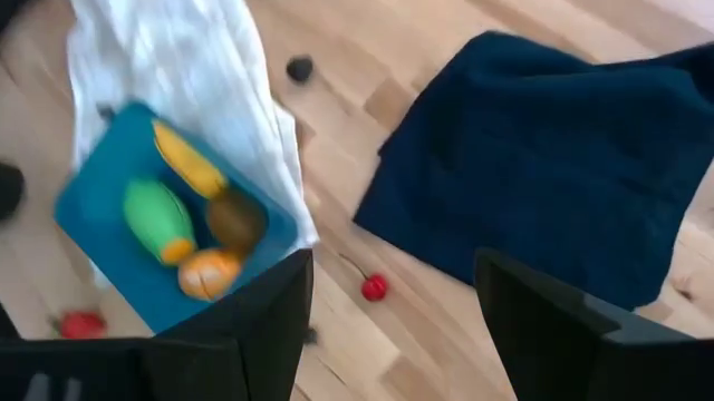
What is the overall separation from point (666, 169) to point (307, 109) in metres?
0.297

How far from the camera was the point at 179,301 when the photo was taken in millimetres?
292

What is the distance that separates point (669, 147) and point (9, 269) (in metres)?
0.678

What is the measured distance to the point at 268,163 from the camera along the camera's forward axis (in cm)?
33.0

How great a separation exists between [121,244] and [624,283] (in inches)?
15.93

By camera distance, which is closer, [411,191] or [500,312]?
[500,312]

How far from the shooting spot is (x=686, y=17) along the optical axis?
276 millimetres

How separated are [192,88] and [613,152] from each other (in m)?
0.375

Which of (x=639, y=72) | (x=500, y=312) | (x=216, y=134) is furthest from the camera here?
(x=216, y=134)

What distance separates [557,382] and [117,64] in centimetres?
51.5

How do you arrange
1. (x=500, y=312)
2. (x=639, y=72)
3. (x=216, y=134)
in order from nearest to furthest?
1. (x=500, y=312)
2. (x=639, y=72)
3. (x=216, y=134)

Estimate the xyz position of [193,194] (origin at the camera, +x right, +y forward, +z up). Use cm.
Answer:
(-16.5, 34.9, 0.7)

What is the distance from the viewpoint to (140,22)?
38.4 cm

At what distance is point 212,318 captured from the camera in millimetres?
65

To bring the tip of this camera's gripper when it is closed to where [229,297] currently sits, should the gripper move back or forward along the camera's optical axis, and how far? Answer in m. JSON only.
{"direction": "back", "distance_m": 0.036}

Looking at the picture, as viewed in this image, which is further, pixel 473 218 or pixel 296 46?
pixel 296 46

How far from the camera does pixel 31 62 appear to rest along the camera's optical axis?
46.8 cm

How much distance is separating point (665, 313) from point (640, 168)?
0.104 metres

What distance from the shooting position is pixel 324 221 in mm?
334

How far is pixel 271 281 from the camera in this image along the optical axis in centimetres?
8.2

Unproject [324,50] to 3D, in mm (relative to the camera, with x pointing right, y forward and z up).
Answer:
(-39, 358, 150)

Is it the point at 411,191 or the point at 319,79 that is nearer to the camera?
the point at 411,191

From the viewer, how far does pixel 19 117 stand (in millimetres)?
461

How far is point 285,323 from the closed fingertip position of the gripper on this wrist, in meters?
0.042

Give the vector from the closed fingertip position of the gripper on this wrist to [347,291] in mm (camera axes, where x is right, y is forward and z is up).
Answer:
(-25, 211, -61)

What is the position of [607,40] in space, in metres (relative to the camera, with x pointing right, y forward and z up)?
(0.196, 0.289, 0.130)

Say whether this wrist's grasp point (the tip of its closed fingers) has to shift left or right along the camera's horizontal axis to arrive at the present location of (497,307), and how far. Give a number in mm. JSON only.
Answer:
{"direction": "right", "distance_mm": 23}
